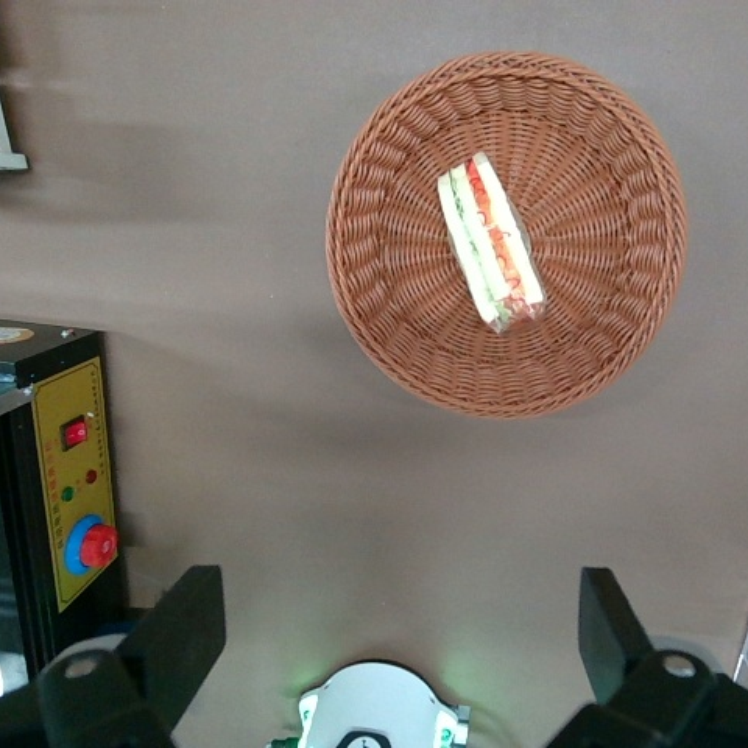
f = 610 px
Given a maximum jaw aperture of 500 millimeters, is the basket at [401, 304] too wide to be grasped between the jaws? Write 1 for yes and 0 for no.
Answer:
0
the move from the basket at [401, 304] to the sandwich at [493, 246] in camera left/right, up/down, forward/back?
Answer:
Right: 77 millimeters, then up: 30 millimeters, then back: 104 millimeters
